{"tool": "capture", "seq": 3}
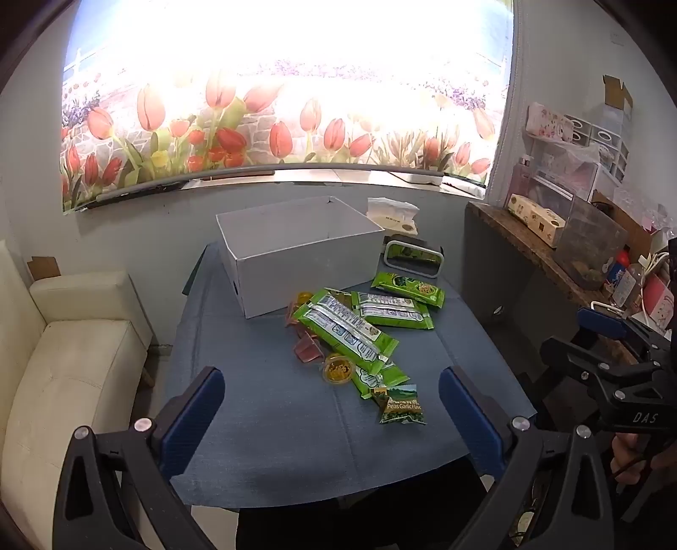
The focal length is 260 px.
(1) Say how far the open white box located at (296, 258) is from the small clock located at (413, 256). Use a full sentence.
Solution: As the crow flies, the open white box located at (296, 258) to the small clock located at (413, 256) is 29.0 cm.
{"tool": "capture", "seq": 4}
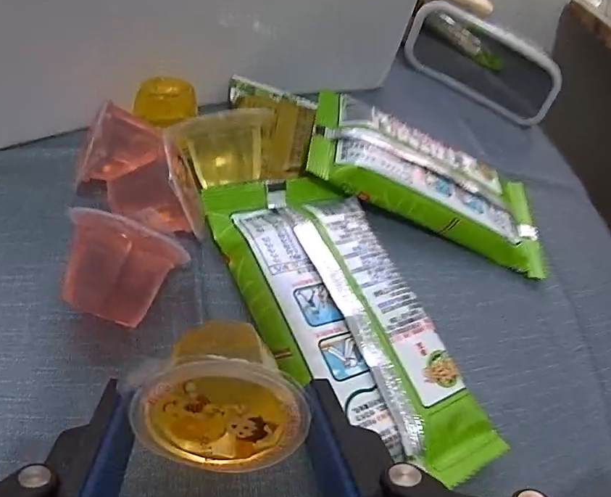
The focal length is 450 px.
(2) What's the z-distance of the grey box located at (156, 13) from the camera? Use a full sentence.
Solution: The grey box located at (156, 13) has a depth from the camera of 18.5 cm.
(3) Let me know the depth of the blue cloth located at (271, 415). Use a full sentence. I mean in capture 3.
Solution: The range from the camera to the blue cloth located at (271, 415) is 30.7 cm.
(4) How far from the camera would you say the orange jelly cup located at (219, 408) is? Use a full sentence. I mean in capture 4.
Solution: In camera coordinates, the orange jelly cup located at (219, 408) has a depth of 10.8 cm.
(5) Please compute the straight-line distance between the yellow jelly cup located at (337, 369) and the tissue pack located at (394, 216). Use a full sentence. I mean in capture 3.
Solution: Measured in 3D, the distance from the yellow jelly cup located at (337, 369) to the tissue pack located at (394, 216) is 42.8 cm.
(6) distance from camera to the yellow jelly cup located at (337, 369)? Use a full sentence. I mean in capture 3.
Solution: In camera coordinates, the yellow jelly cup located at (337, 369) has a depth of 34.8 cm.
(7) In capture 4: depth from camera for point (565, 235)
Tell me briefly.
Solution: In camera coordinates, point (565, 235) has a depth of 27.9 cm.
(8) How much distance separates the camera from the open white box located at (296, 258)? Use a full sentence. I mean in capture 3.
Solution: The estimated depth of the open white box located at (296, 258) from the camera is 42.0 cm.
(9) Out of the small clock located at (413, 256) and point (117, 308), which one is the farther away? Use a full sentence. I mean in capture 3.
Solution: Between point (117, 308) and the small clock located at (413, 256), the one that lies farther from the camera is point (117, 308).
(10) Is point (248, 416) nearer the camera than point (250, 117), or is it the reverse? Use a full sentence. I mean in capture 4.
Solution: Between point (248, 416) and point (250, 117), the one that comes first in depth is point (248, 416).
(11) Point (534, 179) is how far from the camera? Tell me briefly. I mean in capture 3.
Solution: The z-distance from the camera to point (534, 179) is 71.5 cm.
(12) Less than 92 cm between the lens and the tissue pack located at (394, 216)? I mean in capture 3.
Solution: yes
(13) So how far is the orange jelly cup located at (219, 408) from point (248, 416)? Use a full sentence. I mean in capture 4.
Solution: The distance of the orange jelly cup located at (219, 408) from point (248, 416) is about 0.8 cm.
